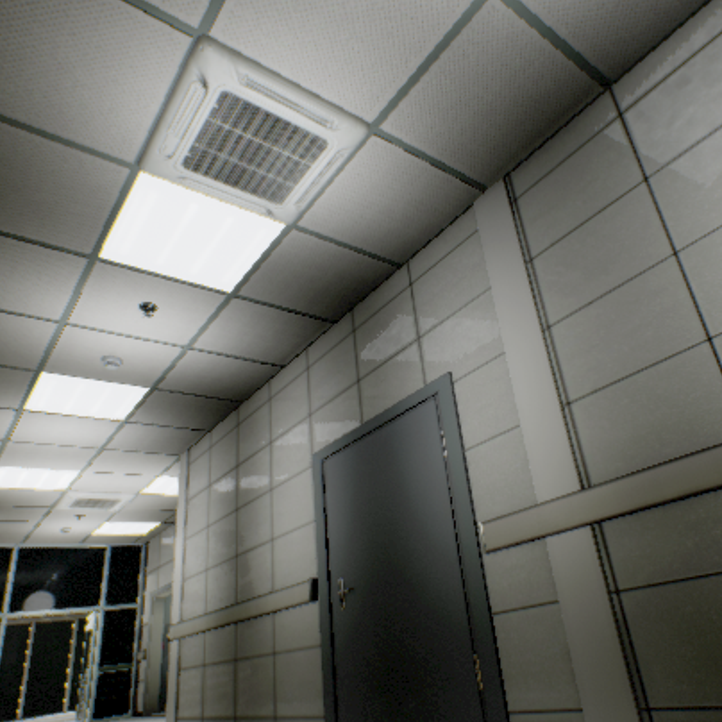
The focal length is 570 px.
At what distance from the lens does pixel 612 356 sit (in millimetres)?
2859

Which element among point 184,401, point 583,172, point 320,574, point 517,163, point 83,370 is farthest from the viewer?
point 184,401

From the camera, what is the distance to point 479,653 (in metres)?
3.20

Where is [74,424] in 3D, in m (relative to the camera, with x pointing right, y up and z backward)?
(-3.20, -0.72, -6.96)

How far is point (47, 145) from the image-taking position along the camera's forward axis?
3.42 meters

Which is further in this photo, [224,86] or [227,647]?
[227,647]

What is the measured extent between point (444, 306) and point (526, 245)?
80 cm

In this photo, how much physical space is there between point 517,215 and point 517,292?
56 cm

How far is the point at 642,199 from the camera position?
2.88 meters

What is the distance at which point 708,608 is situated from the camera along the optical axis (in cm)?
224

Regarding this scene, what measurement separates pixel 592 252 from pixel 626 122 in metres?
0.76

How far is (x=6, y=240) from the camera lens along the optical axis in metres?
4.10

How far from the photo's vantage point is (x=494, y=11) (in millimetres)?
2773

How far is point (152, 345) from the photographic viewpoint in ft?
18.0

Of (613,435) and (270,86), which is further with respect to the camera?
(270,86)

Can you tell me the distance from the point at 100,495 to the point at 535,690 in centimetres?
819

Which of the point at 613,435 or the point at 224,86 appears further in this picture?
the point at 224,86

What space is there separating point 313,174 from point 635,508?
265 cm

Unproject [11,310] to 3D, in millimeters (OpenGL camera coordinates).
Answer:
(-2672, 395, -4832)

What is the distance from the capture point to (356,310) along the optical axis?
5130mm

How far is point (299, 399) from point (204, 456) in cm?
246

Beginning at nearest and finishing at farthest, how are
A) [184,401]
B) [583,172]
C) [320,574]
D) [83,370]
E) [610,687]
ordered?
[610,687] → [583,172] → [320,574] → [83,370] → [184,401]

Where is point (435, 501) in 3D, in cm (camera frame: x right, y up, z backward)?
(51, -94, -377)
